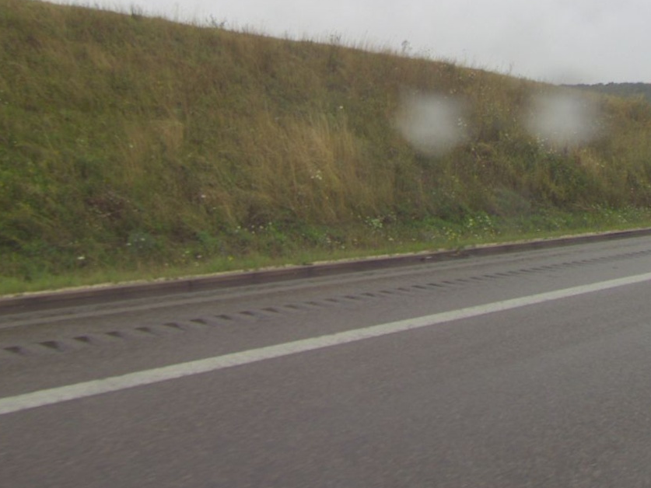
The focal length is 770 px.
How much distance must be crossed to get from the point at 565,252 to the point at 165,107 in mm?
8360

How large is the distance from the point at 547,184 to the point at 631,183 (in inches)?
180

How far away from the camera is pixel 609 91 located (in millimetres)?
35626

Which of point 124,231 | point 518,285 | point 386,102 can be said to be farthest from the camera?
point 386,102

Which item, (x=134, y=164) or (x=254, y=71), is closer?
(x=134, y=164)

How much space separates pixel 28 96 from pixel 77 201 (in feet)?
10.2

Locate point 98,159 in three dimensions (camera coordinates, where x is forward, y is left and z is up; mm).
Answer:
(13203, 3969, 1416)

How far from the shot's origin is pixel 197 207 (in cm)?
1371

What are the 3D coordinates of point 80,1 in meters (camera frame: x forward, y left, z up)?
(18.17, 6.01, 5.73)

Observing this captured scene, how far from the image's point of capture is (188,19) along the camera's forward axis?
20.2 metres

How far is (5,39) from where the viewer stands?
15282 millimetres

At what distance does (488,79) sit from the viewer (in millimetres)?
27370

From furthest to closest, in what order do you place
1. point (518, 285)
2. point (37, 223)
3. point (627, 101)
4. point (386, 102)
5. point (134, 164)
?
point (627, 101)
point (386, 102)
point (134, 164)
point (37, 223)
point (518, 285)

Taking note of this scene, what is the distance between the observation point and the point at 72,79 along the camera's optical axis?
1515cm

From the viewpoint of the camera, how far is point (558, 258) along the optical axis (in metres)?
12.5

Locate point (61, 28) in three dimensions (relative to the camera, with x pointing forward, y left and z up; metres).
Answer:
(16.60, 5.91, 4.63)

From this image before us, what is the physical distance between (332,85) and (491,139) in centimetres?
502

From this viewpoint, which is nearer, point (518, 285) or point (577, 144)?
point (518, 285)

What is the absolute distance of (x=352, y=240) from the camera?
15.0m

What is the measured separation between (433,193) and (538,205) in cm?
404

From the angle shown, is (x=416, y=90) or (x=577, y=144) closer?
(x=416, y=90)

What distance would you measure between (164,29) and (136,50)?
176 centimetres

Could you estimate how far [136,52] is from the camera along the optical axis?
1741 centimetres
